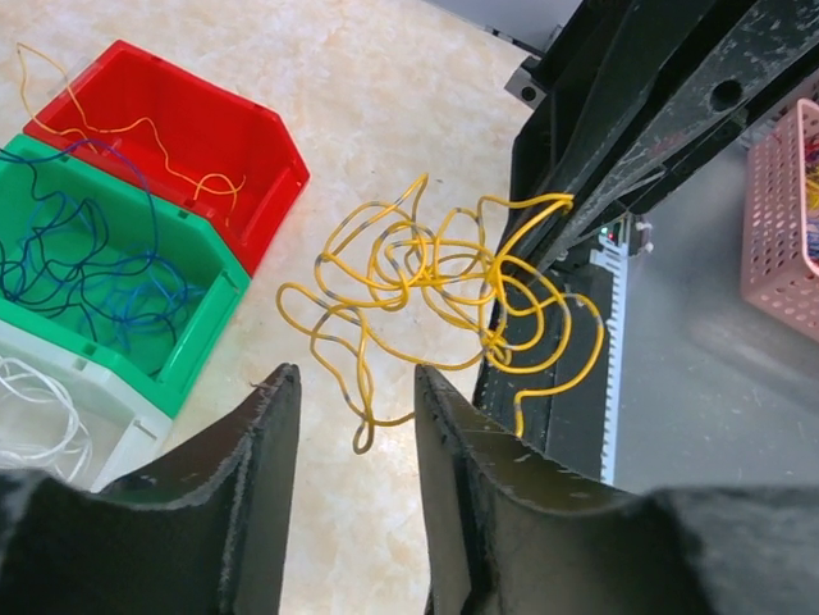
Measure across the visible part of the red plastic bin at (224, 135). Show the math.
True size ≈ 18.1 cm
Edges: (89, 67), (286, 211)
Apparent size = √((286 − 89)² + (211 − 67)²) = 244 px
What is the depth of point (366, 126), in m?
0.57
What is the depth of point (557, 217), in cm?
16.9
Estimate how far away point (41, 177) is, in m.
0.38
